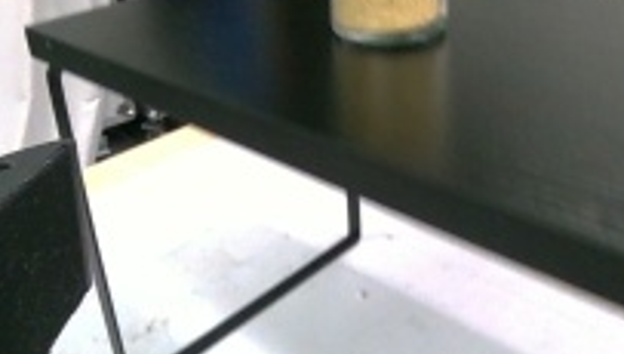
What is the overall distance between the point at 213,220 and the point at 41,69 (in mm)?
1318

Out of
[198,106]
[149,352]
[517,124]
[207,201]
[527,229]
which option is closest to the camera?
[527,229]

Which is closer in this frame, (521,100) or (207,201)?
(521,100)

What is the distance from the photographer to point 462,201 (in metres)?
0.160

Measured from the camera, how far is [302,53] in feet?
0.830

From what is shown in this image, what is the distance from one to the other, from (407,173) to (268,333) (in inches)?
11.32

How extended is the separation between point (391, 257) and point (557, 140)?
323mm

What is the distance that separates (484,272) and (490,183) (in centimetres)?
32.5

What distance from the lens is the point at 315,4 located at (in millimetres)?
313

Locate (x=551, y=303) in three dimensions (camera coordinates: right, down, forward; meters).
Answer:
(0.157, 0.082, 0.440)

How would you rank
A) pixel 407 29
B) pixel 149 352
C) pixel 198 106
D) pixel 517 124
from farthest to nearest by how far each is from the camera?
pixel 149 352 > pixel 407 29 > pixel 198 106 > pixel 517 124

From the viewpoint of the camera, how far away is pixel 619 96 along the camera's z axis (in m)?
0.200

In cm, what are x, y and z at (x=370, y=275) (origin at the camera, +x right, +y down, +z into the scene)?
(4.2, 6.9, 47.8)

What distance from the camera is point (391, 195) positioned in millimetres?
176

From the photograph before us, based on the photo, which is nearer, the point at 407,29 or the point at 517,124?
the point at 517,124

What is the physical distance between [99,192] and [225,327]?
0.758ft

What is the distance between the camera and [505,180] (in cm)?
16.3

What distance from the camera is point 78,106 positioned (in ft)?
5.835

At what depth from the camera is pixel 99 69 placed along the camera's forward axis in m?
0.270

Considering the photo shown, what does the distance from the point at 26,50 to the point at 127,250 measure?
1.292 metres

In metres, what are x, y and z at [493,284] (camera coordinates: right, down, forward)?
(0.124, 0.073, 0.460)

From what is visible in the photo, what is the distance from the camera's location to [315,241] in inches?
20.46

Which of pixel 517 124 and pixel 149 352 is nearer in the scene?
pixel 517 124
